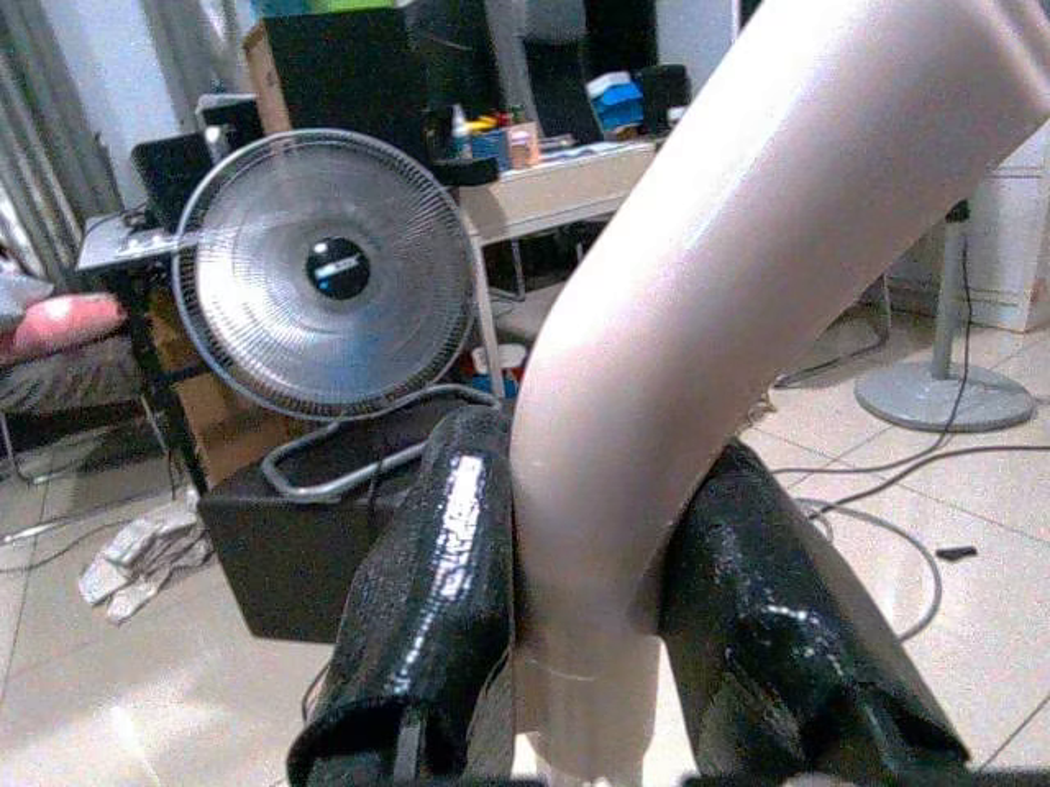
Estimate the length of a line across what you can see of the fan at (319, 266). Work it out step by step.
Physical size ~ 41.2 cm
Endpoints: (253, 145), (397, 406)
Apparent size = sqrt((397 - 253)**2 + (406 - 145)**2) = 298 px
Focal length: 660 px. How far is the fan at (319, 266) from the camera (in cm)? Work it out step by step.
Distance from the camera = focal length * physical size / apparent size = 660 * 41.2 / 298 = 91.2 cm
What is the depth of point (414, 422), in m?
1.094
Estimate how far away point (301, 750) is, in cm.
5.7
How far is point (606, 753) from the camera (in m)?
0.093
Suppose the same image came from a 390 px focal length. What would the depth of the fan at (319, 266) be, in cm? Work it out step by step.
Distance from the camera = focal length * physical size / apparent size = 390 * 41.2 / 298 = 53.9 cm
